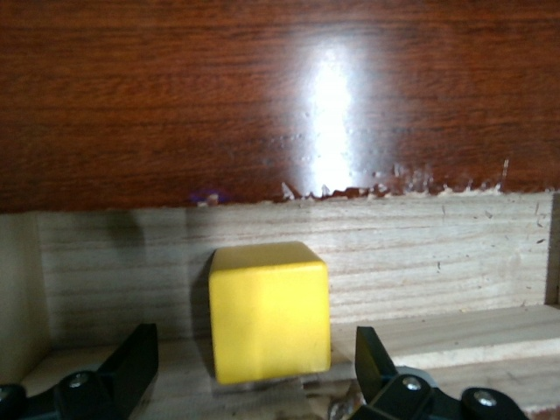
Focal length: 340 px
camera range to pixel 400,390: 10.1 cm
more distant of pixel 446,22 / the yellow block seen at 269,311: the yellow block seen at 269,311
distance camera to pixel 223,339: 14.1 cm
pixel 273,36 depth (from camera): 9.4 cm
pixel 25,73 camera depth: 8.7 cm
